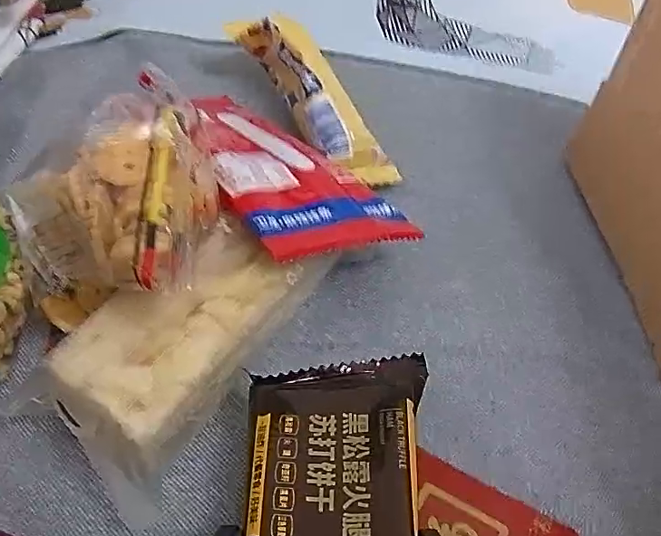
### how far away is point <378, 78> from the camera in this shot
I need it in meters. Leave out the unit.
0.362

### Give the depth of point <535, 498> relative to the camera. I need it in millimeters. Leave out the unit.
196

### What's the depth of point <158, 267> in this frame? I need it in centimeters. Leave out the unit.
16.8

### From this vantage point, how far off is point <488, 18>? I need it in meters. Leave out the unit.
0.453

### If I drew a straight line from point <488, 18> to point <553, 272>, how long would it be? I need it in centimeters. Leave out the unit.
25.4

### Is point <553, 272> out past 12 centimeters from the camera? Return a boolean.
true

